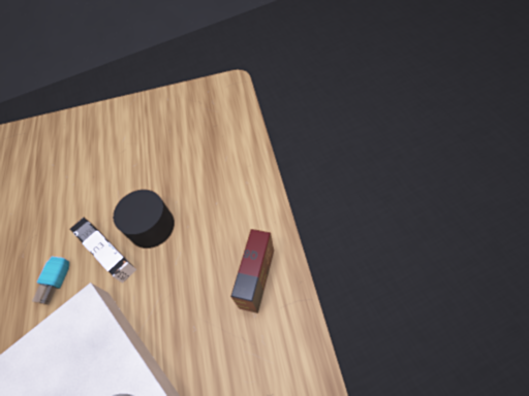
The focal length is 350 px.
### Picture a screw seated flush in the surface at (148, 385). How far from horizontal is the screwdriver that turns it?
90 deg

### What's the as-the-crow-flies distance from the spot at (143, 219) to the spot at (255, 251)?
10.4 cm

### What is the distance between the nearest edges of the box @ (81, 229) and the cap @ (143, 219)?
1.3 cm

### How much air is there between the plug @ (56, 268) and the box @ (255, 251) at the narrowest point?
15.8 cm

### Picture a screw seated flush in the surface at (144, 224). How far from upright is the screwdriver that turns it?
1 deg

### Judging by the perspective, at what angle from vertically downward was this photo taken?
31 deg

